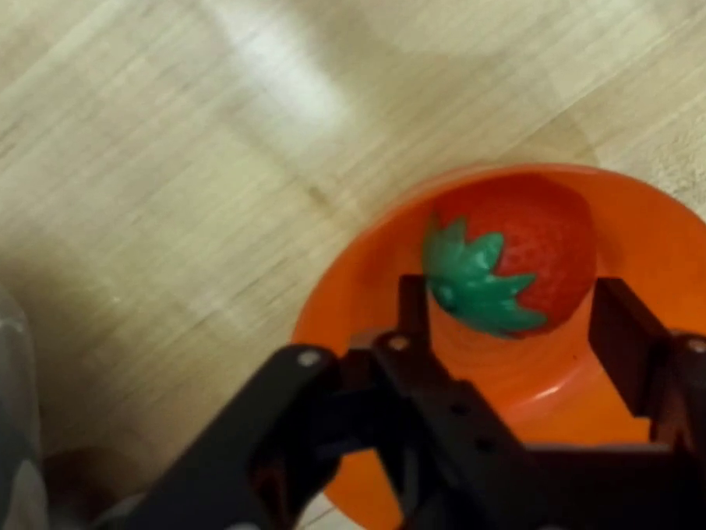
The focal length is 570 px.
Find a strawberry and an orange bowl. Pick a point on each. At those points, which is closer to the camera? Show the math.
Strawberry: pixel (509, 240), depth ≈ 14.6 cm
Orange bowl: pixel (537, 375), depth ≈ 19.4 cm
Compare the depths: 14.6 < 19.4
Closer: strawberry
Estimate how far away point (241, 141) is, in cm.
16.3
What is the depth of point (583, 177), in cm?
15.2
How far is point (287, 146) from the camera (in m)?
0.16
